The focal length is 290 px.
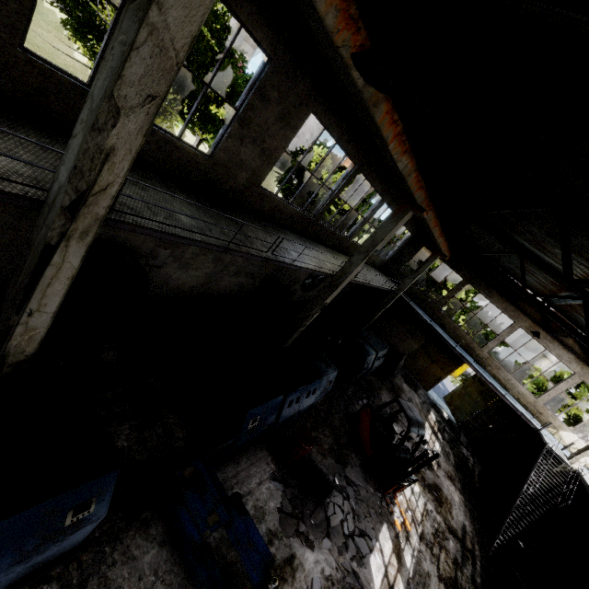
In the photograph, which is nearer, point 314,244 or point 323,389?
point 323,389

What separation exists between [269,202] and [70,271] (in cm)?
691

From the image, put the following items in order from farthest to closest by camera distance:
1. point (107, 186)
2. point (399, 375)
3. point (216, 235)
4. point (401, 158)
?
point (399, 375) → point (401, 158) → point (216, 235) → point (107, 186)

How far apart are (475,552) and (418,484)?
111 inches

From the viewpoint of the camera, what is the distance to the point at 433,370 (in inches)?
857

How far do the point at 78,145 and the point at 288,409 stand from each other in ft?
23.8

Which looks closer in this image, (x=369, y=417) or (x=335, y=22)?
(x=335, y=22)

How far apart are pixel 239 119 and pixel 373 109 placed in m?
3.45

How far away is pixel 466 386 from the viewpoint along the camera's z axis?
22.3 m

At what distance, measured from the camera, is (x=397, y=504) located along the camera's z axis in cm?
1026

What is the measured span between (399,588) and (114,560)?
24.2 ft

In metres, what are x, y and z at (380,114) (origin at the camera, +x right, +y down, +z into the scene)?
(1.62, -3.39, 5.55)

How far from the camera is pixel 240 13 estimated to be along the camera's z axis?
18.5 feet

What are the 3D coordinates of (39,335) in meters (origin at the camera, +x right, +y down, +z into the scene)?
(-3.91, 0.63, 4.51)

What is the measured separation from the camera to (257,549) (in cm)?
467

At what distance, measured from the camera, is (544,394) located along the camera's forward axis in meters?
18.2

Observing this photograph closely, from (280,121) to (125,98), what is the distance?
5.74 meters

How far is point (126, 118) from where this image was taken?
3.15 m

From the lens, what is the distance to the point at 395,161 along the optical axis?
712 centimetres

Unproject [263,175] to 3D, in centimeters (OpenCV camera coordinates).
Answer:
(-94, -362, 895)

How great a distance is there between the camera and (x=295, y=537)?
700 centimetres

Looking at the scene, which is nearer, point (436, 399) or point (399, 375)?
point (399, 375)

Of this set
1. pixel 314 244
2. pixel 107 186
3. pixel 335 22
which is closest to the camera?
pixel 107 186
